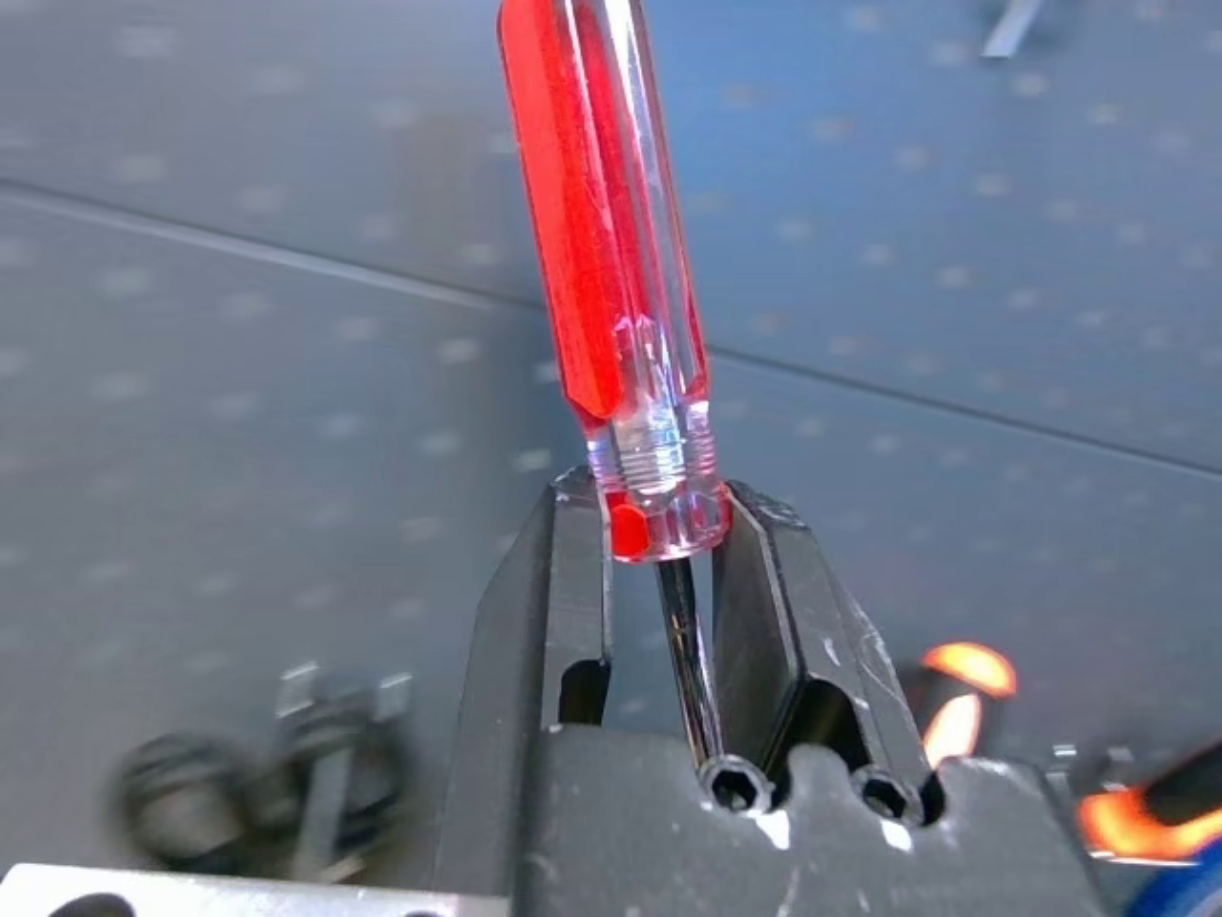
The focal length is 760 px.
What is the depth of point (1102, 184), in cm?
20.3
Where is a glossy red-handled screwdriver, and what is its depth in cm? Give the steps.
Pixel: (623, 289)
Opposite edges: (544, 288), (689, 261)
Span in the image = √((689 - 544)² + (288 - 261)²) = 147 px
Physical span ≈ 2.2 cm
Depth = focal length × physical span / span in the image = 760 × 2.2 / 147 = 11.4 cm
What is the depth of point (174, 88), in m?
0.160
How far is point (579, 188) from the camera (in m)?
0.105
